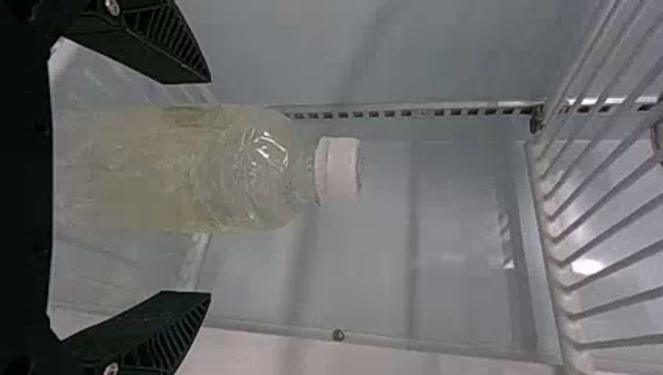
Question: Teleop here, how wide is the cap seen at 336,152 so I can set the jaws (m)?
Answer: 0.018 metres

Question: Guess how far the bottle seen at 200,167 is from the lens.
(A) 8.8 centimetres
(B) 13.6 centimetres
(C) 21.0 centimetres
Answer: (B) 13.6 centimetres

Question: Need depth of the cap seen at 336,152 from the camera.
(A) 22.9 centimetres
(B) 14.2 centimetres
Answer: (B) 14.2 centimetres

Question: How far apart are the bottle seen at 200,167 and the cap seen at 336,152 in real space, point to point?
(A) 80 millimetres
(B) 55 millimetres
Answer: (B) 55 millimetres

